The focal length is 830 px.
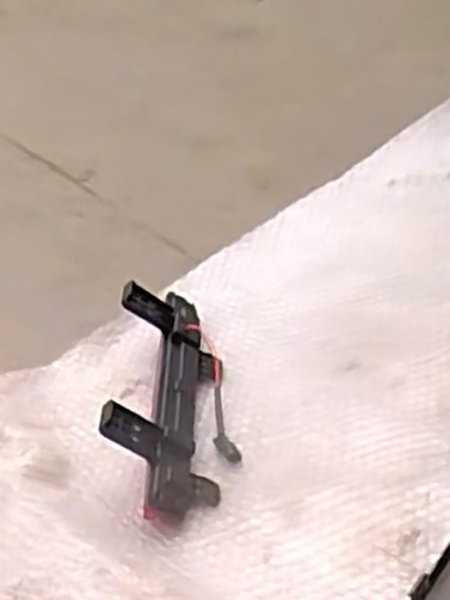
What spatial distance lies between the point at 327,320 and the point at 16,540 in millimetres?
410

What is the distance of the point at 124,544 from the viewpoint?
629 mm

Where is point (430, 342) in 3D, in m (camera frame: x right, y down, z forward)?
(0.204, 0.044, 0.843)

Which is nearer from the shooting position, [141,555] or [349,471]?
[141,555]

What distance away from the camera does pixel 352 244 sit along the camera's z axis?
3.220 ft

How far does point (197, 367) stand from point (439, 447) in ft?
0.792

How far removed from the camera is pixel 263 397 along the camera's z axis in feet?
2.611

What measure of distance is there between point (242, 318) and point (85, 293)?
183mm

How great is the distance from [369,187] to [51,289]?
0.423 metres

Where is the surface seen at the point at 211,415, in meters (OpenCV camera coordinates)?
(-0.012, 0.108, 0.777)

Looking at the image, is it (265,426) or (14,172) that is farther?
(14,172)

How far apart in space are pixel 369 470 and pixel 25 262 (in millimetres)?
518

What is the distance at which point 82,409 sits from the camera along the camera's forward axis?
2.563ft

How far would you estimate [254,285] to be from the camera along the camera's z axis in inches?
36.28

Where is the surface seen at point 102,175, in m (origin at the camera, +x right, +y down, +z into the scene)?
(-0.174, -0.173, 1.196)

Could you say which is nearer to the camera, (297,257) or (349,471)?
(349,471)

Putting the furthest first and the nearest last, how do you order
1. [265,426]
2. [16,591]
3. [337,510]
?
[265,426]
[337,510]
[16,591]

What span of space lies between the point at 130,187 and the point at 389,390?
0.525 meters

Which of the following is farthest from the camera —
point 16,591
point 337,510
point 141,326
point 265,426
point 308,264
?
point 308,264

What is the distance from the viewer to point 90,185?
46.19 inches

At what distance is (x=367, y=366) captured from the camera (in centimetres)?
82.5

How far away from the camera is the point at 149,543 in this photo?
2.109 ft

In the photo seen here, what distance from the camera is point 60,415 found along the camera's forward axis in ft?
2.530
